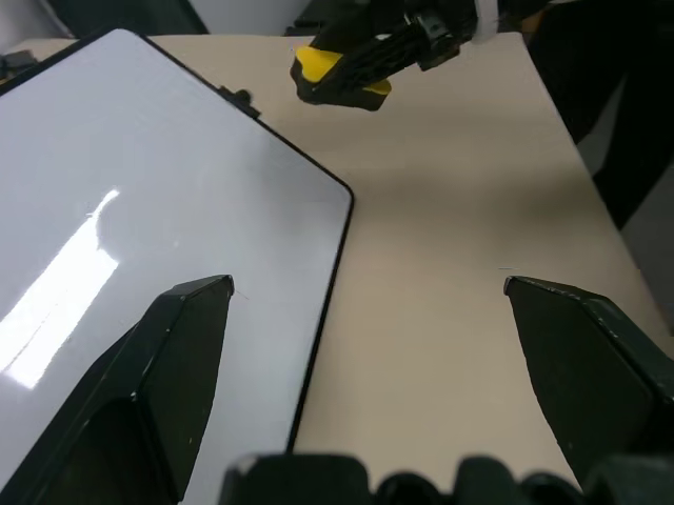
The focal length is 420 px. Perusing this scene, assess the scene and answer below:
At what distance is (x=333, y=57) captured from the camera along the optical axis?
24.6 centimetres

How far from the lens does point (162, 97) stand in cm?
26.2

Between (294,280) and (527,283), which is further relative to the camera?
(294,280)

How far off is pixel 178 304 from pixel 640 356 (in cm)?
7.7

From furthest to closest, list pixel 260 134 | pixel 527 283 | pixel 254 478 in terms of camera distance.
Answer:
pixel 260 134 > pixel 527 283 > pixel 254 478

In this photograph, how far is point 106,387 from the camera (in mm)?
58

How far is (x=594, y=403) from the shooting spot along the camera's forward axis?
2.79 inches

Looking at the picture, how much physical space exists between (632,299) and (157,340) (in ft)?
1.01

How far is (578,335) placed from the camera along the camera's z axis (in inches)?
2.95

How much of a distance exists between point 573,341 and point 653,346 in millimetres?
12

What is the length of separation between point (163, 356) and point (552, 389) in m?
0.07

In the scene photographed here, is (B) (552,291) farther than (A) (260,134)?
No

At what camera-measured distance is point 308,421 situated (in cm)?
21.8

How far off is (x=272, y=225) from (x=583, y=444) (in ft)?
0.73

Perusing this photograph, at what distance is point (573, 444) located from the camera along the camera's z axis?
7.7 cm

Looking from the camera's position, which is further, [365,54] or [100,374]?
[365,54]

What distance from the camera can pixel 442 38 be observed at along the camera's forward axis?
0.736 feet

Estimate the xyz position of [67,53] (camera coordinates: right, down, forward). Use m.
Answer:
(-0.152, -0.114, 0.230)

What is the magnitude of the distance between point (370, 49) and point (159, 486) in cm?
23.2

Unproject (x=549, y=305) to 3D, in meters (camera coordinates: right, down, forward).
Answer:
(0.044, 0.011, 0.086)

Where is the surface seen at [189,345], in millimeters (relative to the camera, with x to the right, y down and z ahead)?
(-27, 17, 75)

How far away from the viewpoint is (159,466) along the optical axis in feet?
0.21

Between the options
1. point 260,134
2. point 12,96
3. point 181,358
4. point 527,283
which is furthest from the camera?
point 260,134
